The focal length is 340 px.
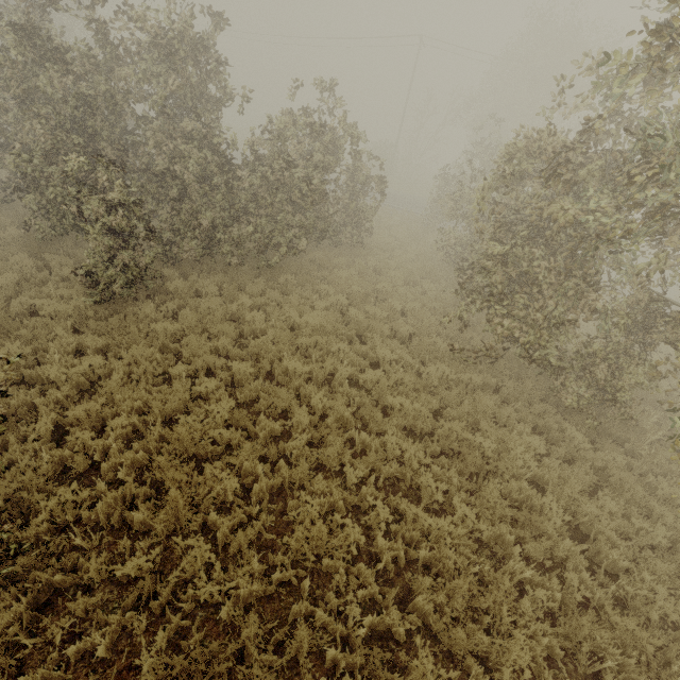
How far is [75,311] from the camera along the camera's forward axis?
777 centimetres

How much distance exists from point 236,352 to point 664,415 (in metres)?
10.7

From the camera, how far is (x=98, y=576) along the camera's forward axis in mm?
4055

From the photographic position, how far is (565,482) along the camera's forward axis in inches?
243

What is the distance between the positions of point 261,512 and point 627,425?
25.9 ft

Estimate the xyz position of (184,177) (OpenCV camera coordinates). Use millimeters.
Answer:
(-4253, -4427, 9289)

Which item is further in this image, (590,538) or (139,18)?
(139,18)

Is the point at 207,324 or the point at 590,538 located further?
the point at 207,324

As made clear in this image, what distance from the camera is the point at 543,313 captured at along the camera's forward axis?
264 inches

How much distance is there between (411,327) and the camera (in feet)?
32.7

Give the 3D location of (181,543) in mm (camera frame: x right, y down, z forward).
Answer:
(-1940, 2485, 4152)

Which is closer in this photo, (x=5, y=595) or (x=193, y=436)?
(x=5, y=595)

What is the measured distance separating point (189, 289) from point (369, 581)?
8.22m

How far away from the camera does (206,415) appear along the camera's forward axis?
21.1 ft

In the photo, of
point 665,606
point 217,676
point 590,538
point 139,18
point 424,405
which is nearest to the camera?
point 217,676

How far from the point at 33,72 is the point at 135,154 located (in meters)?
2.65

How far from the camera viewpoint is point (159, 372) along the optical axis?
6703mm

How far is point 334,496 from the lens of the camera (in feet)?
16.9

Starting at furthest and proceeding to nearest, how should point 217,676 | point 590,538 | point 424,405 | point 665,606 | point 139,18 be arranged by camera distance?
point 139,18, point 424,405, point 590,538, point 665,606, point 217,676

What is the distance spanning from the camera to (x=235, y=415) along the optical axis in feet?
20.2

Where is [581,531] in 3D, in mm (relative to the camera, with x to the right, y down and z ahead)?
(4091, 3246, 5754)
